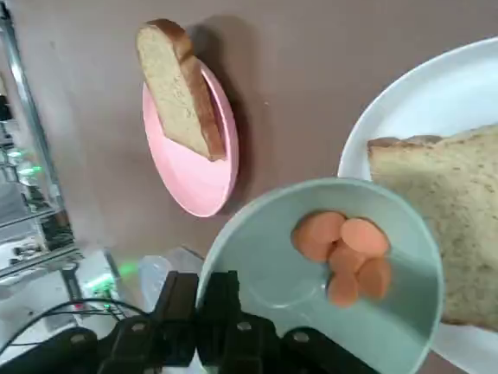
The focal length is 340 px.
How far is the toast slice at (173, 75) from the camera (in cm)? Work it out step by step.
Physical size ~ 13.7 cm
Edges: (156, 20), (198, 152)
Size in the image = sqrt((198 - 156)**2 + (152 - 20)**2) = 139 px
Distance = focal length * physical size / size in the image = 340 * 13.7 / 139 = 33.5 cm
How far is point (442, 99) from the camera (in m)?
0.179
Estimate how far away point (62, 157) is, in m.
1.349
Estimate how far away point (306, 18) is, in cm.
24.1
